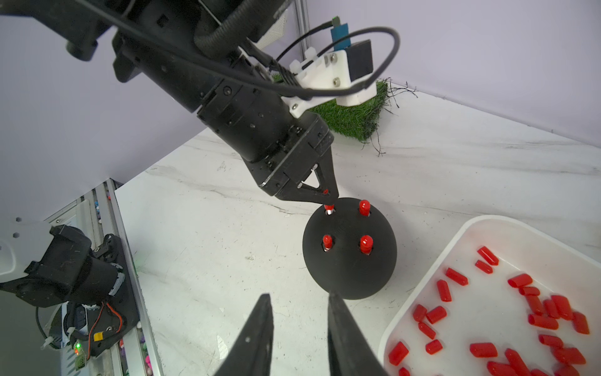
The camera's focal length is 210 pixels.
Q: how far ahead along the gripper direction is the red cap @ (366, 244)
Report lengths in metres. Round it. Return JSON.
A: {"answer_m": 0.10}
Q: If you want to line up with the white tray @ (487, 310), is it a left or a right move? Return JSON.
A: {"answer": "right"}
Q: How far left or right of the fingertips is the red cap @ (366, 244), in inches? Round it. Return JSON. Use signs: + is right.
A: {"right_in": 3}
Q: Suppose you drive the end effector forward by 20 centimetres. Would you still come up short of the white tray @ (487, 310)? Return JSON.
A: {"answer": false}
